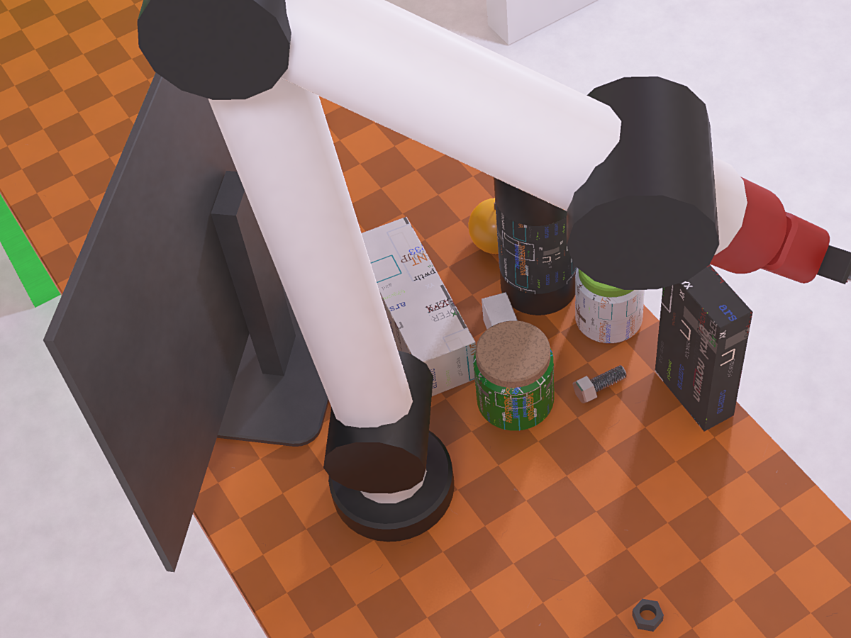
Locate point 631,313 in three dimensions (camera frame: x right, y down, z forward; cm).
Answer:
(22.1, -0.6, 144.9)

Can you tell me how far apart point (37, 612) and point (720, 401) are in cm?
143.5

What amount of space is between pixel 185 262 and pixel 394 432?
24.6cm

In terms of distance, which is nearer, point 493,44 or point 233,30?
point 233,30

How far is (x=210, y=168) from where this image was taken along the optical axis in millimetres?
1269

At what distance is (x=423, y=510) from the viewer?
4.417 ft

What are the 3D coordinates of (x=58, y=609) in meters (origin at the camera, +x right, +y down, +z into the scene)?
(-0.637, 0.504, 2.344)

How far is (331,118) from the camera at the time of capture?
1735 millimetres

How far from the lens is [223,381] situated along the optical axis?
136.4 cm

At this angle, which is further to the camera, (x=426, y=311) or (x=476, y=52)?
(x=426, y=311)

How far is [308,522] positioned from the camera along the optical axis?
4.556 feet

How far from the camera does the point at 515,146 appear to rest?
86.3 centimetres

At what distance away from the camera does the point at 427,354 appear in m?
1.417

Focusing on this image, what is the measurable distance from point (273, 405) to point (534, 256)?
32.4 centimetres

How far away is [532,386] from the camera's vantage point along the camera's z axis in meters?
1.371

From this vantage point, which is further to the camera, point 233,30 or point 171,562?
point 171,562

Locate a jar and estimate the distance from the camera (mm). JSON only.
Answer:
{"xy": [514, 376], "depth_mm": 1359}

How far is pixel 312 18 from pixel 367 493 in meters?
0.619

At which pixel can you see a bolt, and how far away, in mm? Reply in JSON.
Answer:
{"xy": [597, 383], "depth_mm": 1438}
